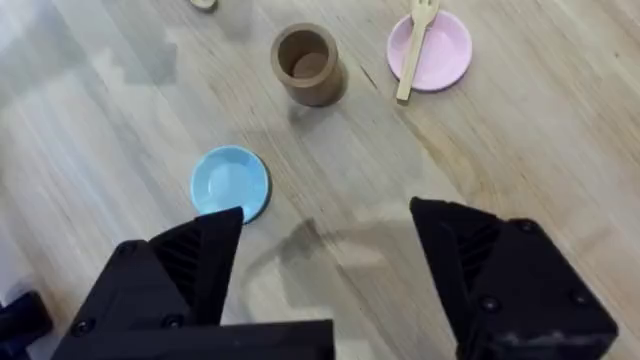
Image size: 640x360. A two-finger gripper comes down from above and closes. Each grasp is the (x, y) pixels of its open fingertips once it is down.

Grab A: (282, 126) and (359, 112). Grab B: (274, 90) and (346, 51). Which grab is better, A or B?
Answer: B

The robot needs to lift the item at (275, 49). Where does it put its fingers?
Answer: [[269, 85], [348, 52]]

